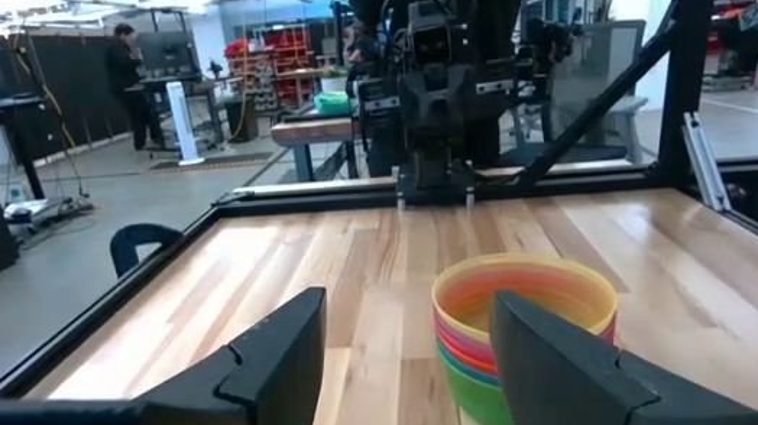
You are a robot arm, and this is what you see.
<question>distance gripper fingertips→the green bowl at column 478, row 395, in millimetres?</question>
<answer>225</answer>
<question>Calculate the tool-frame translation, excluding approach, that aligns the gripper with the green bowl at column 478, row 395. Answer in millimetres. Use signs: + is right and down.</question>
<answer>58, 152</answer>
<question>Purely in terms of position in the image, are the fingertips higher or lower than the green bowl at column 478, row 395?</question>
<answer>higher</answer>
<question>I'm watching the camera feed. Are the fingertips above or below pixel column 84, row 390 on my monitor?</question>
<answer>above</answer>
